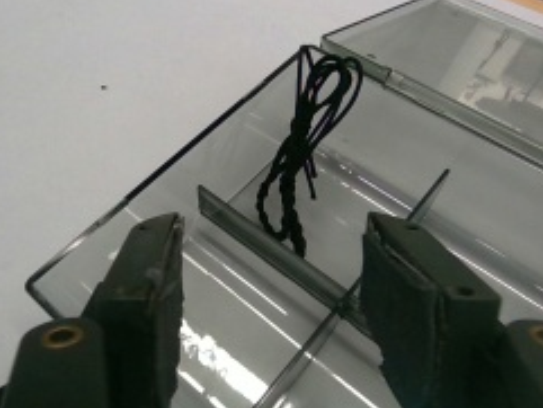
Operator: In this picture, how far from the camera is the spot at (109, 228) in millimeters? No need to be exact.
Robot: The spot at (109, 228) sits about 136 mm away.
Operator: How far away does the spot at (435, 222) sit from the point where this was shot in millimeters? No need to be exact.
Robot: Depth: 188 mm.
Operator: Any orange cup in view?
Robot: no
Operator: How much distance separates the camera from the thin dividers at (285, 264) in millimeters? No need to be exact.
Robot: Estimated at 162 mm.
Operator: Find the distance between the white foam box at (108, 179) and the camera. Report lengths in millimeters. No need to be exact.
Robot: I can't see the white foam box here.
